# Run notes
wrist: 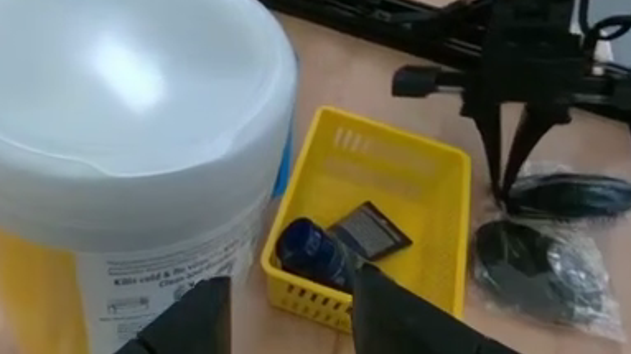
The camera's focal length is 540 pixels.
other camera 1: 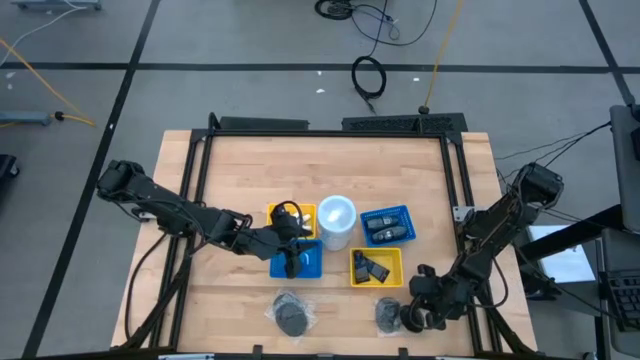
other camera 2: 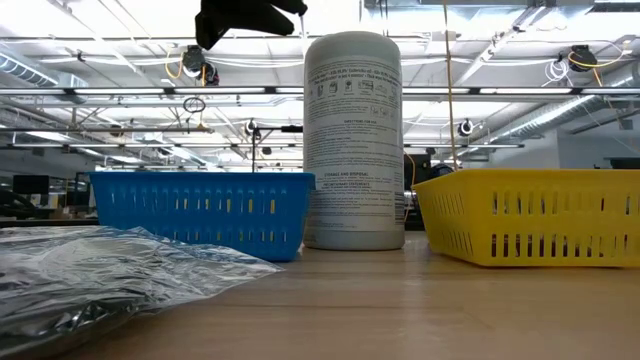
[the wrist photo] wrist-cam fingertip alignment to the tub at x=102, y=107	Left: 43 millimeters; up: 31 millimeters
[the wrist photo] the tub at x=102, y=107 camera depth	131 millimeters
